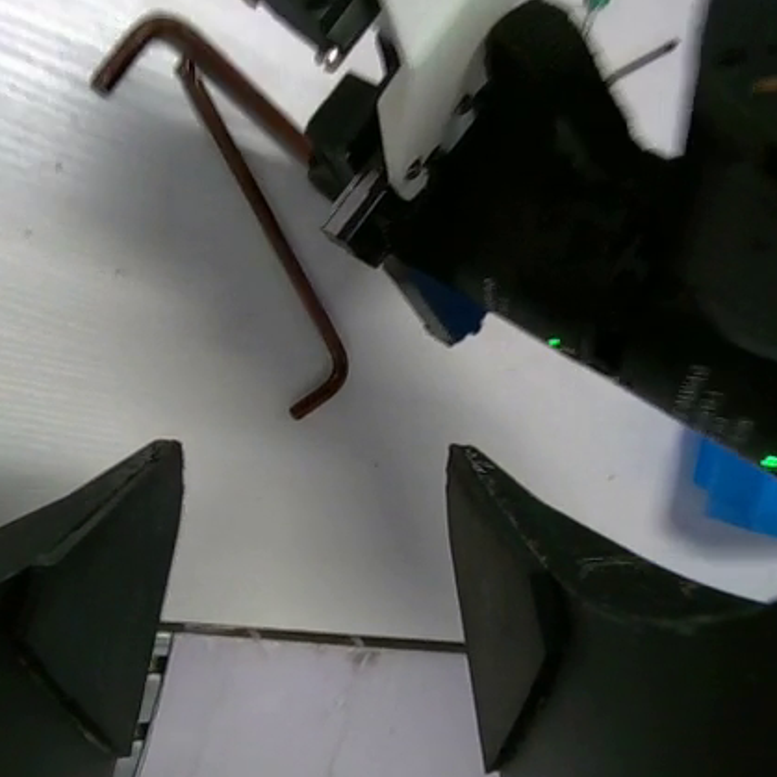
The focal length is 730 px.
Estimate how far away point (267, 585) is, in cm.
32.1
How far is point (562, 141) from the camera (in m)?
0.161
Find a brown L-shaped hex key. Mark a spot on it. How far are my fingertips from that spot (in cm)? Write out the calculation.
Where the fingertips would meet: at (312, 460), depth ≈ 14.9 cm
Brown L-shaped hex key: at (201, 56), depth ≈ 27.3 cm
Ahead = object depth − fingertip depth = 27.3 − 14.9 = 12.4 cm
Right of the fingertips ≈ -4.6 cm
Down from the fingertips ≈ -13.8 cm
Distance = √(ahead² + right² + down²) = √(12.4² + (-4.6)² + (-13.8)²) = 19.1 cm
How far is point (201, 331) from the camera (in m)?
0.291
